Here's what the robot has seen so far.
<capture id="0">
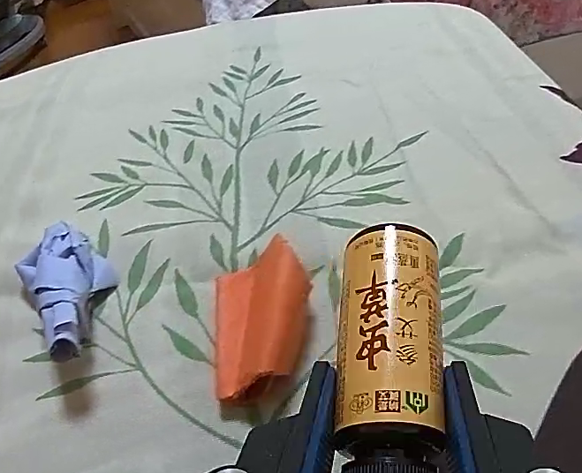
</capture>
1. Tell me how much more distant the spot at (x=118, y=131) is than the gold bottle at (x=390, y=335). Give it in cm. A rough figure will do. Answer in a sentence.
The distance from the camera to the spot at (x=118, y=131) minus the distance to the gold bottle at (x=390, y=335) comes out to 20 cm.
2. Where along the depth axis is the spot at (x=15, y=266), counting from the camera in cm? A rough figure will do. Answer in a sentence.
In this image, the depth of the spot at (x=15, y=266) is roughly 22 cm.
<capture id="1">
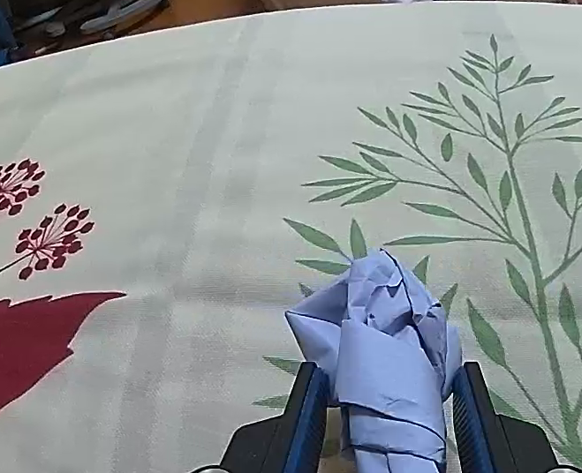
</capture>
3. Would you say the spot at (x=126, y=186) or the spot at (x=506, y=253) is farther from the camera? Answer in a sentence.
Of the spot at (x=126, y=186) and the spot at (x=506, y=253), the one with the larger depth is the spot at (x=126, y=186).
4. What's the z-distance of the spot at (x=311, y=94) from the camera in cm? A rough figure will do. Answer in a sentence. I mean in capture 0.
The z-distance from the camera to the spot at (x=311, y=94) is 31 cm.
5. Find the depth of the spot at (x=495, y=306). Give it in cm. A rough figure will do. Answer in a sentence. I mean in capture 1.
The z-distance from the camera to the spot at (x=495, y=306) is 16 cm.
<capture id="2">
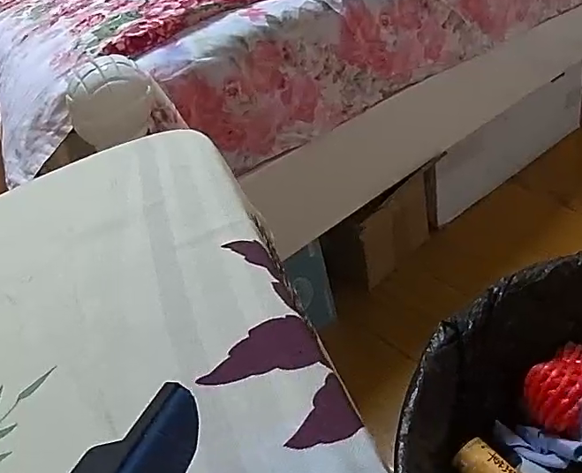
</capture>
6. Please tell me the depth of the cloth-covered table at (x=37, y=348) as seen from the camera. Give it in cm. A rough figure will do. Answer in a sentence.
The cloth-covered table at (x=37, y=348) has a depth from the camera of 23 cm.
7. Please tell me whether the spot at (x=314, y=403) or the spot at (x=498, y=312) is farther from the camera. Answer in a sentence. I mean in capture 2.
When the spot at (x=314, y=403) and the spot at (x=498, y=312) are compared by camera distance, the farther is the spot at (x=498, y=312).
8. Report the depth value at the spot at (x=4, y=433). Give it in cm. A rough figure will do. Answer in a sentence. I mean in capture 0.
Measured from the camera, the spot at (x=4, y=433) is 17 cm away.
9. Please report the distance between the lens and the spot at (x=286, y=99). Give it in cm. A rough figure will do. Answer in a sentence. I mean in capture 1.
From where the picture was taken, the spot at (x=286, y=99) is about 27 cm away.
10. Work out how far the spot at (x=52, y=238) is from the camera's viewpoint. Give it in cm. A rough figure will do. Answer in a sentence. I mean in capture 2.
The spot at (x=52, y=238) sits 30 cm from the camera.
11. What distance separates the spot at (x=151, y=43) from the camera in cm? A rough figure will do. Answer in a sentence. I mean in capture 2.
The camera sees the spot at (x=151, y=43) at a depth of 63 cm.
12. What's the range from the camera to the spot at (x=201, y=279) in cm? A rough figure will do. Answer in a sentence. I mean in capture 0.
The camera sees the spot at (x=201, y=279) at a depth of 22 cm.
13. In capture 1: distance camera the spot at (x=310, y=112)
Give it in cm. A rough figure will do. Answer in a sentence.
The distance between the camera and the spot at (x=310, y=112) comes out to 26 cm.
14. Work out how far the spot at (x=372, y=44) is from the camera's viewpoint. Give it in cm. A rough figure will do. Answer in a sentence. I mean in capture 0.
The depth of the spot at (x=372, y=44) is 36 cm.
